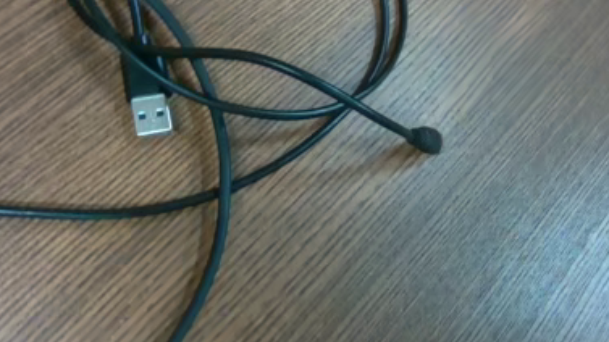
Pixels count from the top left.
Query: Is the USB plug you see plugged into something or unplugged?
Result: The USB plug is unplugged.
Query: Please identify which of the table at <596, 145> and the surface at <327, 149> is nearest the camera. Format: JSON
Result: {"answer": "surface at <327, 149>"}
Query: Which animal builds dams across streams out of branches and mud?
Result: The beaver builds dams out of branches and mud.
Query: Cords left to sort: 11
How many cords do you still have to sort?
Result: I still have 11 cords to sort.
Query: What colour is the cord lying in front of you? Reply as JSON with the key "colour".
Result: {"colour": "black"}
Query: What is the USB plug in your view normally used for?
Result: Connecting a device for data or power
